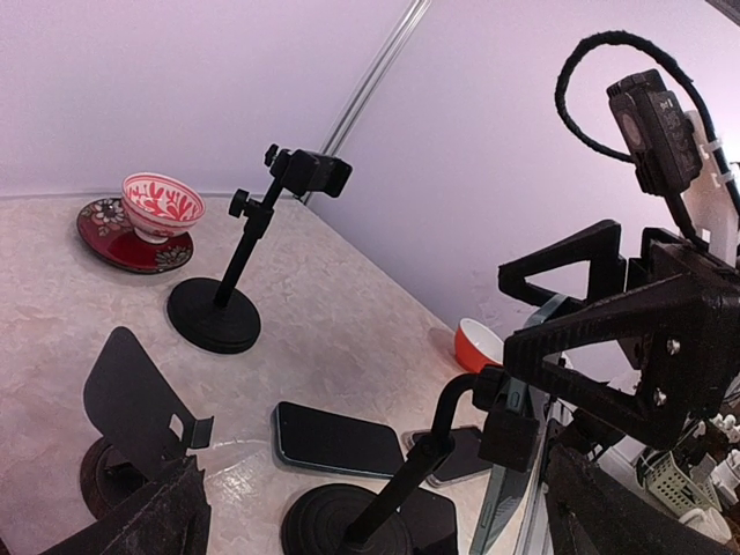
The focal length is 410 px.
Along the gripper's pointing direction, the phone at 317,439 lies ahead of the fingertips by 0.204 metres.
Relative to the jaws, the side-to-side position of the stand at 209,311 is 0.177 metres left.
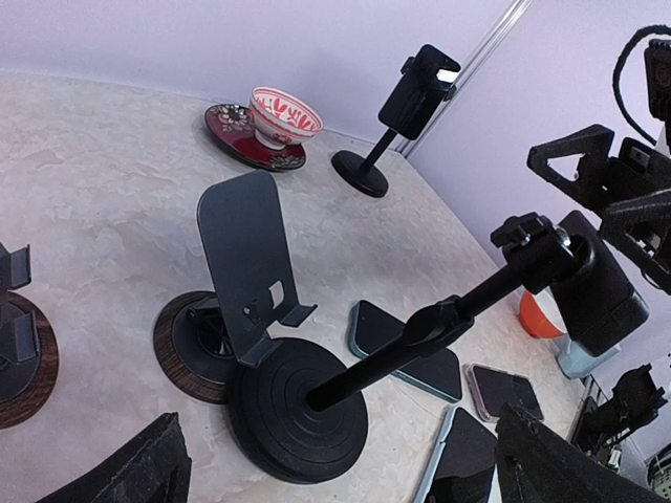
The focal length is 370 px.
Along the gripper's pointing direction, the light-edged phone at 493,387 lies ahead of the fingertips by 0.226 metres.
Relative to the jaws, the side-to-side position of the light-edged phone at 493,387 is 0.190 metres right.
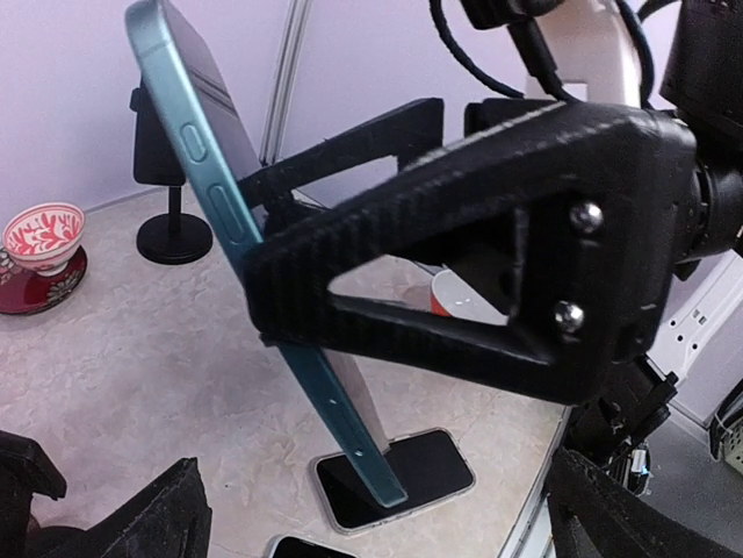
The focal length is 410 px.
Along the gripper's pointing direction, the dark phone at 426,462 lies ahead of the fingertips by 0.190 metres.
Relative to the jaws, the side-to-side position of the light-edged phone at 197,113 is 0.032 metres left.
